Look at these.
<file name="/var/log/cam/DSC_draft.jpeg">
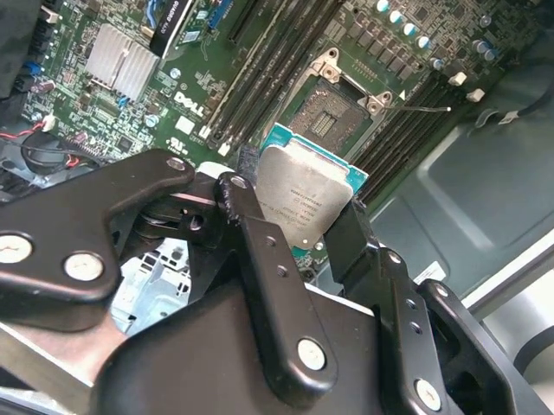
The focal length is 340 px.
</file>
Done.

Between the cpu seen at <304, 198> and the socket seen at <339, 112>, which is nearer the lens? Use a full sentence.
Comparing the socket seen at <339, 112> with the cpu seen at <304, 198>, the nearer to the camera is the cpu.
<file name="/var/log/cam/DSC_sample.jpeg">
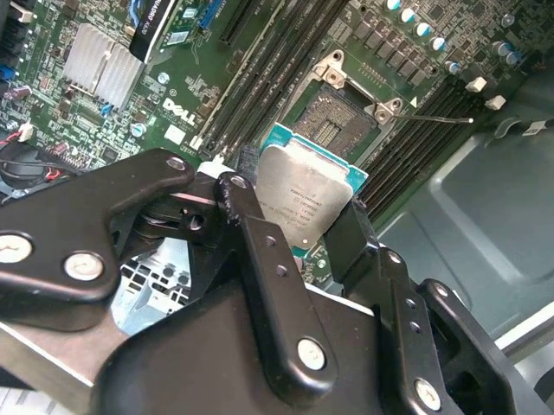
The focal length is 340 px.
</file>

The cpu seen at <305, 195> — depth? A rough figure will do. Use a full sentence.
The scene depth at the cpu seen at <305, 195> is 14 cm.
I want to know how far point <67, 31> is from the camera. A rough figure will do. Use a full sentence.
Relative to the camera, point <67, 31> sits at a depth of 24 cm.
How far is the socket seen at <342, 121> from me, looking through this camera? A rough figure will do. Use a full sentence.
From the viewpoint of this photo, the socket seen at <342, 121> is 26 cm away.
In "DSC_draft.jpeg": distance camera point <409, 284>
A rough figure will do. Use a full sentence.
Seen from the camera, point <409, 284> lies at a depth of 11 cm.
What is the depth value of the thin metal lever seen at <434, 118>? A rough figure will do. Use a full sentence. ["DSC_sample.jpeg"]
Looking through the camera, the thin metal lever seen at <434, 118> is about 25 cm away.
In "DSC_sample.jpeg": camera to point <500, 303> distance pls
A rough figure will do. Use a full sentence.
The range from the camera to point <500, 303> is 18 cm.
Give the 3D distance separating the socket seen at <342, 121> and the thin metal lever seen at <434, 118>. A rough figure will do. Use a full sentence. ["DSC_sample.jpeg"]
The distance of the socket seen at <342, 121> from the thin metal lever seen at <434, 118> is about 7 cm.
